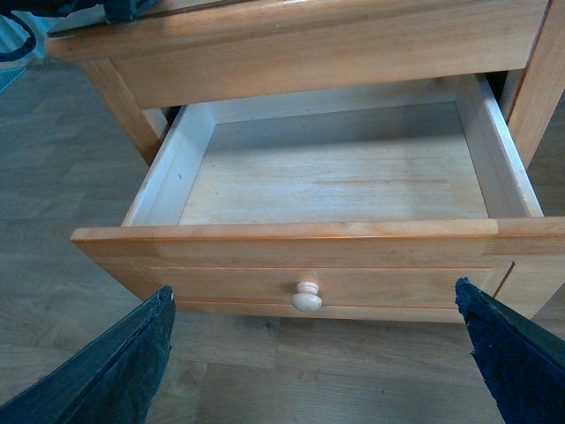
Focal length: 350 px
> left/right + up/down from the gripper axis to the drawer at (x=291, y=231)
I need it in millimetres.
left: 2 mm, down: 62 mm
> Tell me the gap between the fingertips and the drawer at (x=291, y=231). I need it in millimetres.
~145 mm
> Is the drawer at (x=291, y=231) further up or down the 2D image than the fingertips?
up
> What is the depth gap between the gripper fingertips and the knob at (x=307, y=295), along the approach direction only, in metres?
~0.14 m
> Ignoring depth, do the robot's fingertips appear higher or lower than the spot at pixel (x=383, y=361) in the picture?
higher
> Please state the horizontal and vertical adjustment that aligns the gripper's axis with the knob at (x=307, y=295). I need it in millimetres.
right: 11 mm, down: 125 mm
